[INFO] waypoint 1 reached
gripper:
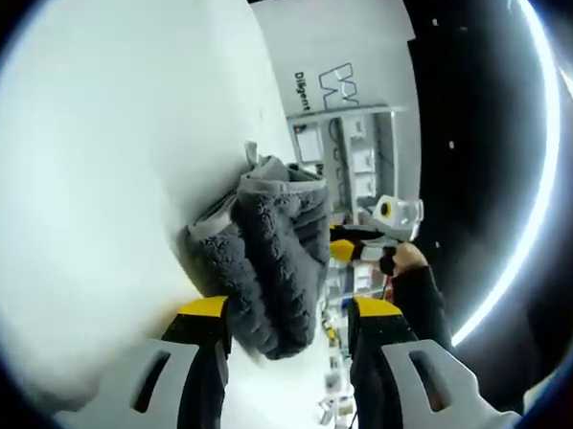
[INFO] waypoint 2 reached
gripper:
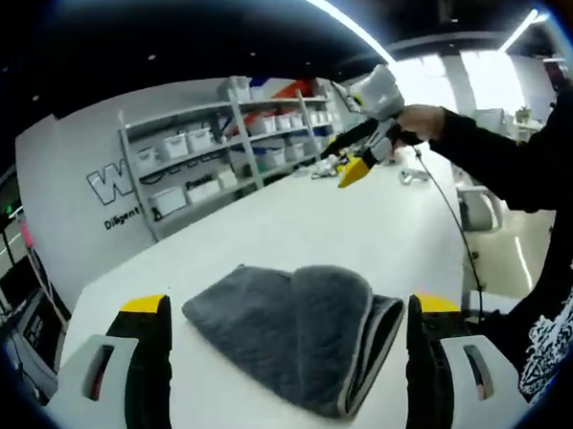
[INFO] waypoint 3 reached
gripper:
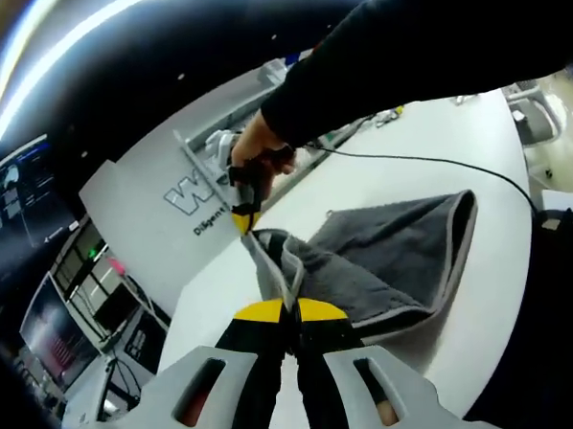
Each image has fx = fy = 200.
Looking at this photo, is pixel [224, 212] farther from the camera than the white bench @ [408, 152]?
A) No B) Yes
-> B
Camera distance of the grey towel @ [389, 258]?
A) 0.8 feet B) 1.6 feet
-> A
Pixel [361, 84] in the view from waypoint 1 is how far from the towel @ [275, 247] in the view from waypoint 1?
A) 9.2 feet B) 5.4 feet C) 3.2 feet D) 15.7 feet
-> A
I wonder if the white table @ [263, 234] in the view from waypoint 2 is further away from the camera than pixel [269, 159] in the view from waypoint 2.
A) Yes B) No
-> B
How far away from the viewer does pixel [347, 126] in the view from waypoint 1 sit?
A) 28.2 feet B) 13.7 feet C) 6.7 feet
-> C
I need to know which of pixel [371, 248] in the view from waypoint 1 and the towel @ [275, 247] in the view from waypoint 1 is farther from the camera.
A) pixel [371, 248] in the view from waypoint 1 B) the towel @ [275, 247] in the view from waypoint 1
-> A
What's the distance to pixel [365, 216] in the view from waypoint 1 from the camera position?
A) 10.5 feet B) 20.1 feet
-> A
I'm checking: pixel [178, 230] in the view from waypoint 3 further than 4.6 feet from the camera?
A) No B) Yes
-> B
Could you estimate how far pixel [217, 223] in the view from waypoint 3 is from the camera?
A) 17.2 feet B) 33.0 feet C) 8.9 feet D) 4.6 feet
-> C
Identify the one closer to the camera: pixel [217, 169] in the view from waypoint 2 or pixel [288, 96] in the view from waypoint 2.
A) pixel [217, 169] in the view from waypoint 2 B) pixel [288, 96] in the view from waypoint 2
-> A
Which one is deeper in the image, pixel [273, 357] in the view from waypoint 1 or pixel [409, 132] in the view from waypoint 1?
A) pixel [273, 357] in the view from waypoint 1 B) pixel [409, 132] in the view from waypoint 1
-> B
